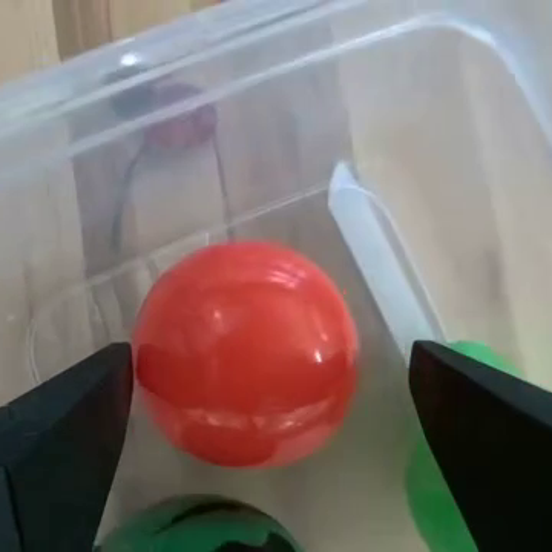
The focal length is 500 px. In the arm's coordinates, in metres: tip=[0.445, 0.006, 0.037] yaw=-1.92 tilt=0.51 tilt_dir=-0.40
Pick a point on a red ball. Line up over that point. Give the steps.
Red ball: pixel (246, 351)
Where the gripper would land: (274, 363)
Offset right in the picture ~ -0.007 m
Offset up in the picture ~ 0.003 m
Picture right, in the arm's axes = (cos(yaw), sin(yaw)) = (cos(-1.92), sin(-1.92)) = (-0.342, -0.940)
Picture up, in the arm's axes = (-sin(yaw), cos(yaw)) = (0.940, -0.342)
Move = offset right * picture right + offset up * picture up = -0.007 * (-0.342, -0.940) + 0.003 * (0.940, -0.342) = (0.005, 0.006) m
Target = tip + move = (0.445, 0.006) + (0.005, 0.006) = (0.450, 0.012) m
Length of the move = sqrt(0.005**2 + 0.006**2) = 0.008 m
Lined up before the move (within 0.02 m)? 0.008 < 0.02, so yes
